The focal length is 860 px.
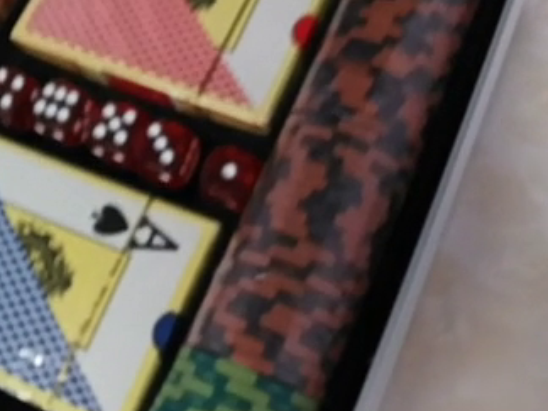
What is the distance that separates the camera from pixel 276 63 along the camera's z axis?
0.252 meters

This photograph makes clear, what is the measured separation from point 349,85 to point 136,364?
0.306 feet

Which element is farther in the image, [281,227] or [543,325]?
[543,325]

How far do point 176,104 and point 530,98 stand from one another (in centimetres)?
11.2

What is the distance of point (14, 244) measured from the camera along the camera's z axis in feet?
0.792

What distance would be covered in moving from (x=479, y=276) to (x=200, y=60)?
0.105m

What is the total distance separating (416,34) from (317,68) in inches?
1.14

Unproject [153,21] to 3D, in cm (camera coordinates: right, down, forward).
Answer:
(-3.7, -5.6, 26.1)

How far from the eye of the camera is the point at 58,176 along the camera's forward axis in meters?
0.247

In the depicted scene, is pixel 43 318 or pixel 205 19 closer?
pixel 43 318

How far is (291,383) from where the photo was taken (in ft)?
0.676

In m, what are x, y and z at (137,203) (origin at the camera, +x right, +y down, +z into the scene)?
(-0.038, 0.000, 0.242)

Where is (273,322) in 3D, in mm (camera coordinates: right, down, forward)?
(0, 28, 208)

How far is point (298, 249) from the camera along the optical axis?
0.698 feet

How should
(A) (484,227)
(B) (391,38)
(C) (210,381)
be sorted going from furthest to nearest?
(A) (484,227), (B) (391,38), (C) (210,381)

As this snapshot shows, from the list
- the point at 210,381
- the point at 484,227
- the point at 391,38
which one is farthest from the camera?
the point at 484,227

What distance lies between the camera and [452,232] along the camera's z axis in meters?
0.256

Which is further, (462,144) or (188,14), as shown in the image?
(188,14)

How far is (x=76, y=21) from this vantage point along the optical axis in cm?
26.5

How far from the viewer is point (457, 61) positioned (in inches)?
9.47

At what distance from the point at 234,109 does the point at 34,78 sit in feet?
0.224

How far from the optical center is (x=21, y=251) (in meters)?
0.240

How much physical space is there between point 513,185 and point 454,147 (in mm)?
39
